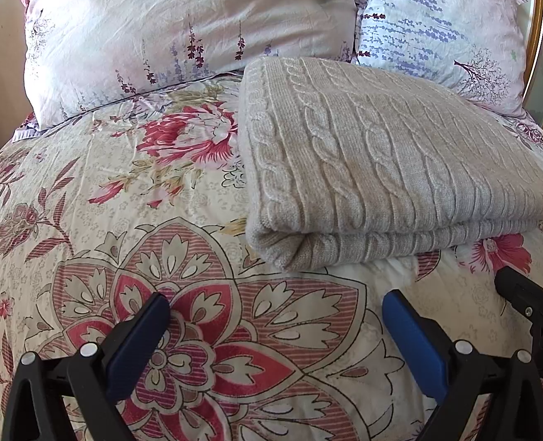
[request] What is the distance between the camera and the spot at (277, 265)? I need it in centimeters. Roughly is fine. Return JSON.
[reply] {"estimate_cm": 11}
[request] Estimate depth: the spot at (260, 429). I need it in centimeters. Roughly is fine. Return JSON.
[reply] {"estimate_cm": 7}
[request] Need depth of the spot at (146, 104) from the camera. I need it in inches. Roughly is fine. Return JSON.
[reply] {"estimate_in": 10}
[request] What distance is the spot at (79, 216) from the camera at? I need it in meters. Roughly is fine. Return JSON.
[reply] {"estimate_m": 0.15}
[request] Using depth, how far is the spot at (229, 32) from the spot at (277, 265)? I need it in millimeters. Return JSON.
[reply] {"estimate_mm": 286}
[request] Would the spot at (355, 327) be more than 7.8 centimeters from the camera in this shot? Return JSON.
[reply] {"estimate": true}
